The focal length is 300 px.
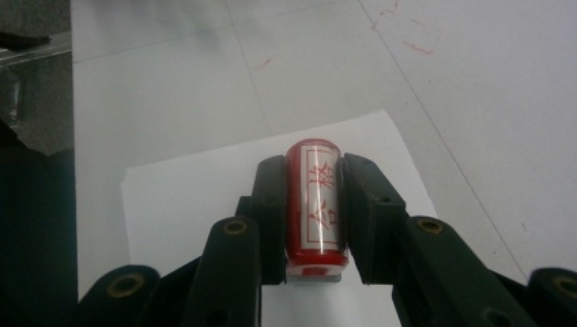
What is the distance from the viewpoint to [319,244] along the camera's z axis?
0.285 ft

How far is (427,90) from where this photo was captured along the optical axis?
0.179 metres

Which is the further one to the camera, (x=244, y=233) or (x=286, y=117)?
(x=286, y=117)

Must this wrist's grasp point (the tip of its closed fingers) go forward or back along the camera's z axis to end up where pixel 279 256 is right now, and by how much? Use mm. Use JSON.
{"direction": "back", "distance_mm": 35}

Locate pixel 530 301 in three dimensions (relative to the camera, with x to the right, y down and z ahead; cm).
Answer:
(4.7, 2.7, 5.8)

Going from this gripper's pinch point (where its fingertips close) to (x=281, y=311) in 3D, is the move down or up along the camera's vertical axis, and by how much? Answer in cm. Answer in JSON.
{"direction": "down", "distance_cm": 5.9}

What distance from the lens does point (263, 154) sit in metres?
0.160

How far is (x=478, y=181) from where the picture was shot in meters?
0.155

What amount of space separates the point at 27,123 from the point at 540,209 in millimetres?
1241

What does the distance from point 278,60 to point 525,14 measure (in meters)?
0.178

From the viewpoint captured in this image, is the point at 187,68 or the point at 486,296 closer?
the point at 486,296

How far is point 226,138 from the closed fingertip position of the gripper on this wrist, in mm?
72

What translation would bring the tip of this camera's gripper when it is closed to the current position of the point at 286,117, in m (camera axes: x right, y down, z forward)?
(-0.010, -0.033, 0.059)

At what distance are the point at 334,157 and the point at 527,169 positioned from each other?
0.125 m

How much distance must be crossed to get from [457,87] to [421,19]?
6.0 centimetres

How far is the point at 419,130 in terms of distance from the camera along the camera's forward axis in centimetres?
16.8

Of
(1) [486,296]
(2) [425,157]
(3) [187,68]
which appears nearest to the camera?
(1) [486,296]

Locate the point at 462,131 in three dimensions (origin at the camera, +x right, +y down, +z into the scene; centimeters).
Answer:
(9.9, -1.8, 16.8)

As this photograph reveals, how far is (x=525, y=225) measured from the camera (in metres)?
0.146

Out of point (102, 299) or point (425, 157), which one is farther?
point (425, 157)

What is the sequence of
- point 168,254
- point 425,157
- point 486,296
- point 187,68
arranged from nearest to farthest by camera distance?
point 486,296 → point 168,254 → point 425,157 → point 187,68

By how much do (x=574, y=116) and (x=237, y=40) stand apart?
210 mm

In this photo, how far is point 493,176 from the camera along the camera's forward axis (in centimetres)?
15.6

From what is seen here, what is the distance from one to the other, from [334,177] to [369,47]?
0.432ft

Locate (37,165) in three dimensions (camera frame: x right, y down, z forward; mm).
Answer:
(-228, 2, 267)

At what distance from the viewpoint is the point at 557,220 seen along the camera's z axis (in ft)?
0.483

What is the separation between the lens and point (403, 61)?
7.42 inches
